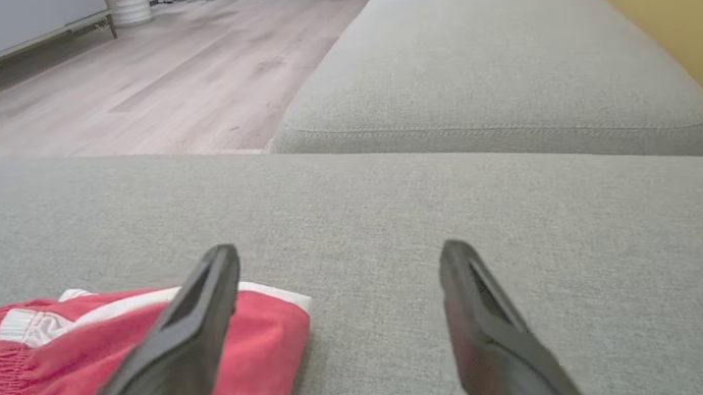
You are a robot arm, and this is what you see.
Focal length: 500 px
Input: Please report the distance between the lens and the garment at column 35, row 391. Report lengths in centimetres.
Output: 21.2
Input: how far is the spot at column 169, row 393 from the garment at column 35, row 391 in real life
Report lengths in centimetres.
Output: 19.0
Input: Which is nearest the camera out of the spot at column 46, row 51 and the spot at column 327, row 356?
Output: spot at column 327, row 356
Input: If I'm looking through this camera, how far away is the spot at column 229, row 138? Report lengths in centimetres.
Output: 152.7
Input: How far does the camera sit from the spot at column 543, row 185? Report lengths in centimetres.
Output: 38.8
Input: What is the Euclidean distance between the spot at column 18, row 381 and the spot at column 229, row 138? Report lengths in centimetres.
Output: 136.0
